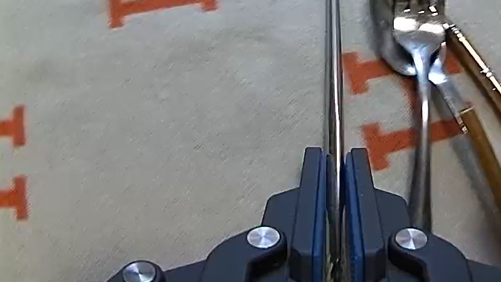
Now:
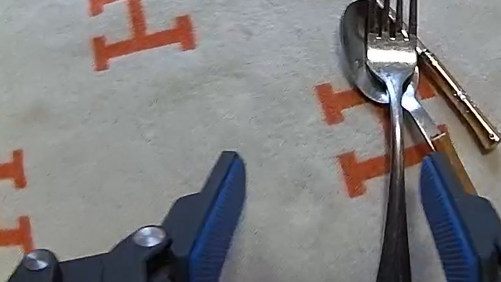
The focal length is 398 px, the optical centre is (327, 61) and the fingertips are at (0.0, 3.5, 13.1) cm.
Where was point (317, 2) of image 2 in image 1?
out of view
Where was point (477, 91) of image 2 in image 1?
out of view
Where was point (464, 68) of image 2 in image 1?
[490, 48]
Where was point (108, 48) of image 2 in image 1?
[125, 6]
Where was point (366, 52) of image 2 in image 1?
[393, 24]
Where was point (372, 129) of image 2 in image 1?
[398, 102]
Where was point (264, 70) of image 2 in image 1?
[287, 35]
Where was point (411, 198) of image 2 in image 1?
[435, 176]
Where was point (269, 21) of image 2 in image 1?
out of view
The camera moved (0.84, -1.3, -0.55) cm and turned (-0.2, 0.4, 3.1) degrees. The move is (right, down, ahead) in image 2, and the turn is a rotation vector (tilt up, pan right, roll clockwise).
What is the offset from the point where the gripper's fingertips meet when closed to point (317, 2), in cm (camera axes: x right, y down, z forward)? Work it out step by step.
Match in image 1: out of view, so can't triangulate
Depth by eye ≈ 17.4 cm
Right of the camera = (x - centre x) * depth / focal length = (317 - 327) * 17.4 / 398 = -0.4 cm
Down from the camera = (y - centre y) * depth / focal length = (2 - 61) * 17.4 / 398 = -2.6 cm
Offset = (right, down, depth) - fingertips = (-0.4, -2.6, 17.4) - (0.0, 3.5, 13.1) = (-0.4, -6.1, 4.3) cm
Between the fingers? no
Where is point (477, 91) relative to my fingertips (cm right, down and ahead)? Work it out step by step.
Match in image 1: out of view, so can't triangulate
Depth by eye ≈ 16.3 cm
Right of the camera ≈ 6.5 cm
Down from the camera ≈ 1.3 cm
Offset = (right, down, depth) - fingertips = (6.5, 1.3, 16.3) - (0.0, 3.5, 13.1) = (6.5, -2.2, 3.2) cm
Between the fingers? no
